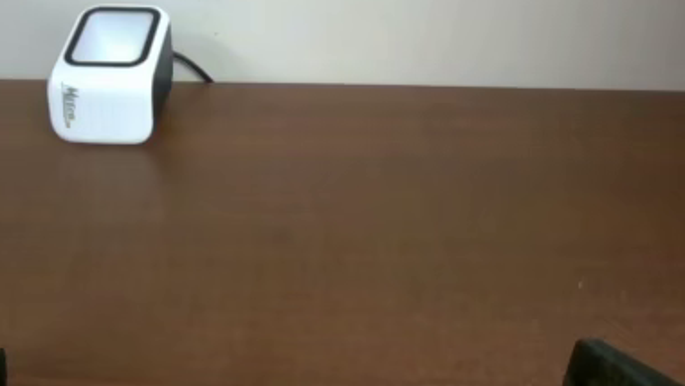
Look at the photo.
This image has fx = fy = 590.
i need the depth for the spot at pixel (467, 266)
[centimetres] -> 38.9
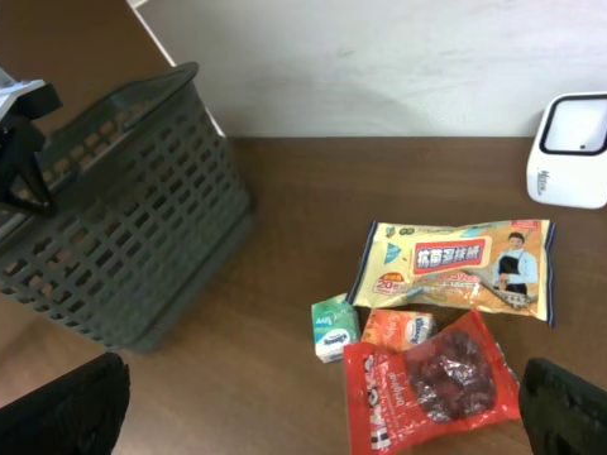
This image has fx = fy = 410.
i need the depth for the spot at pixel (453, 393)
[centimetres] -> 36.6
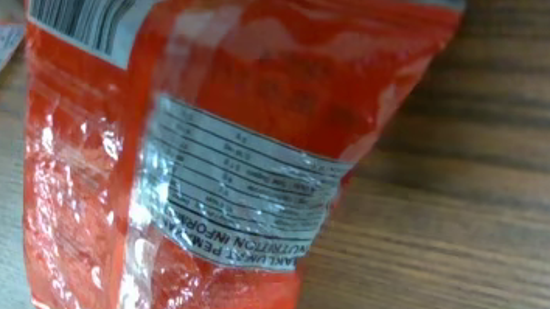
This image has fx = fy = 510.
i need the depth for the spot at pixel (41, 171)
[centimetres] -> 13.6
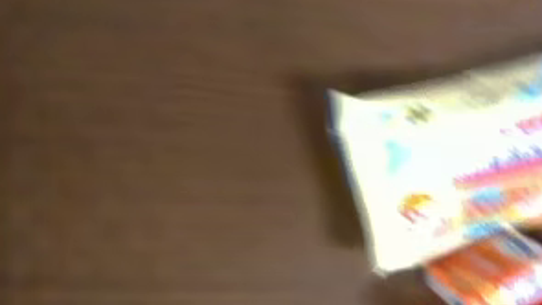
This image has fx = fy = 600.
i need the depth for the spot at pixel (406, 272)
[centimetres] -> 47.7
